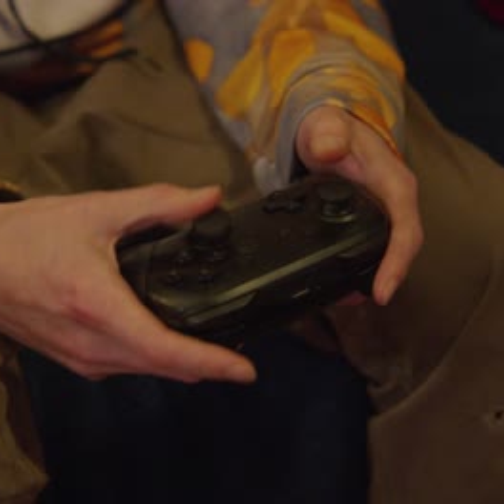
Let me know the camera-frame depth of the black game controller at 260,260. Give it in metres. 0.726m
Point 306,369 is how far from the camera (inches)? 35.3in
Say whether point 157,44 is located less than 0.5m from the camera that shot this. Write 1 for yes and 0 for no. 0
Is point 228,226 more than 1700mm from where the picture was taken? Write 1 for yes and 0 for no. 0
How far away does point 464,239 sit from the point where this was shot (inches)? 32.9in
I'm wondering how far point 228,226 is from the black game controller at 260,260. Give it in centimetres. 2.4cm
